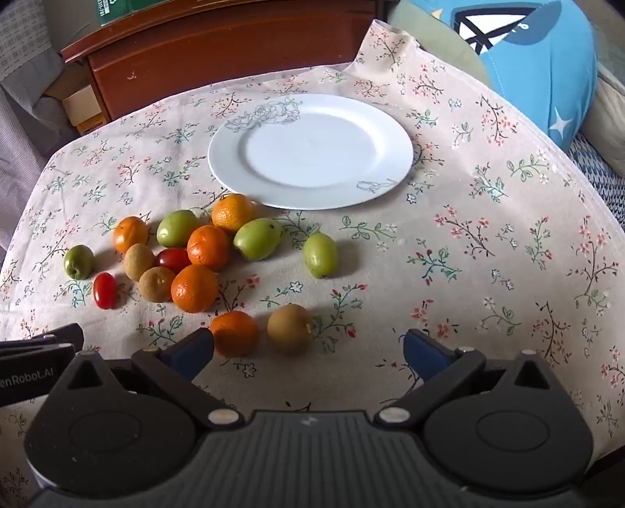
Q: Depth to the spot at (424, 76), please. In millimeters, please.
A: Its depth is about 277 mm.
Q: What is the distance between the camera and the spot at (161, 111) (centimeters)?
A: It's roughly 33.8 cm from the lens.
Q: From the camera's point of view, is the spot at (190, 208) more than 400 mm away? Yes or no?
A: No.
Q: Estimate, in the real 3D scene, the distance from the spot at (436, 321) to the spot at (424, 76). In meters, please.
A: Estimated: 0.285 m.
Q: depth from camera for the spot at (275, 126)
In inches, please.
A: About 11.8 in.
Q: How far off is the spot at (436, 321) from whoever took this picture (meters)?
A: I'd say 0.179 m.
